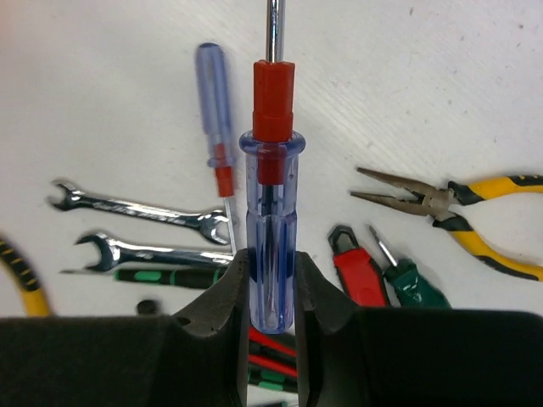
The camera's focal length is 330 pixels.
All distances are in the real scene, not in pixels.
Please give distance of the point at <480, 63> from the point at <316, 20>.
11.6cm
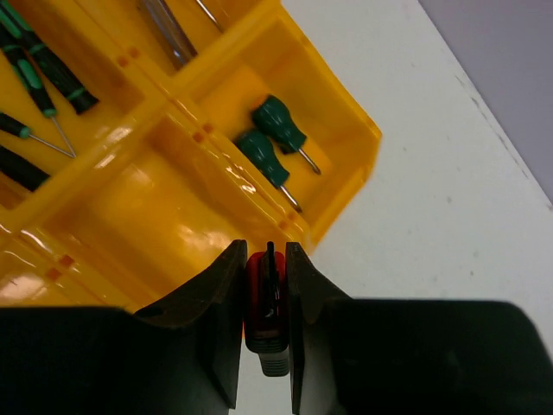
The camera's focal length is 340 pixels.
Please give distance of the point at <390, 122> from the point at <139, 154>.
28.6cm
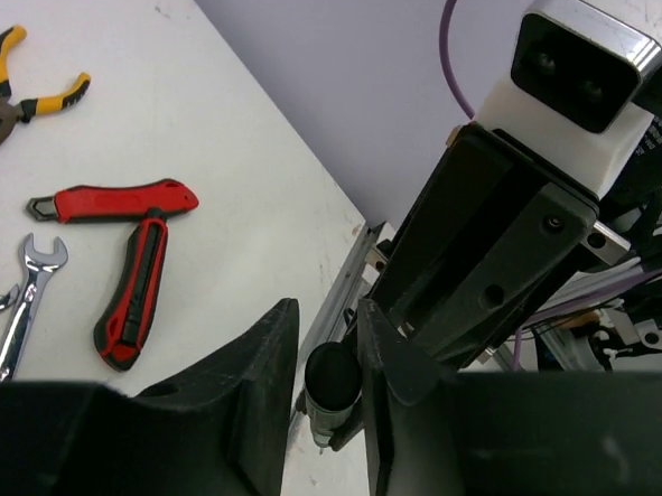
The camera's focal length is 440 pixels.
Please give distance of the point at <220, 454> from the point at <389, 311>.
11.1cm
